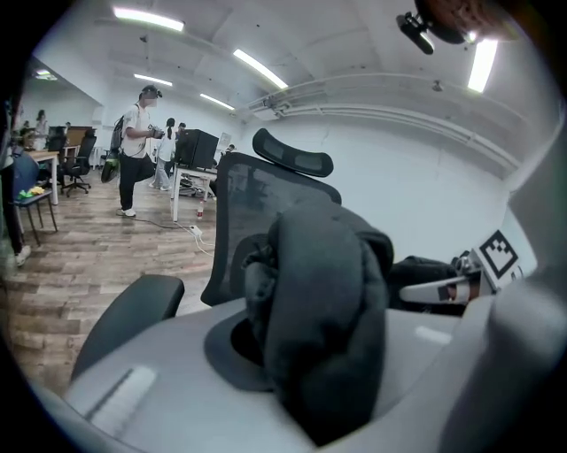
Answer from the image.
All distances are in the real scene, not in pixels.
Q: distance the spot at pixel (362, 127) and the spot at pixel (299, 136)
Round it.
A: 1.7 m.
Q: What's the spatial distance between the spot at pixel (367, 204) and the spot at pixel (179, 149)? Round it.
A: 3.2 m.
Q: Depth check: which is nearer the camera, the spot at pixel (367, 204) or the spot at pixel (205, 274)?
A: The spot at pixel (205, 274).
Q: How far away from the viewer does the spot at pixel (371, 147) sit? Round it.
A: 2.2 m.
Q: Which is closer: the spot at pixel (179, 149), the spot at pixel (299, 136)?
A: The spot at pixel (179, 149).
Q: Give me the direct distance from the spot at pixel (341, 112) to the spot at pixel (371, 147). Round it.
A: 0.9 m.
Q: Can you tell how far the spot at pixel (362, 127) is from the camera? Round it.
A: 2.3 m.
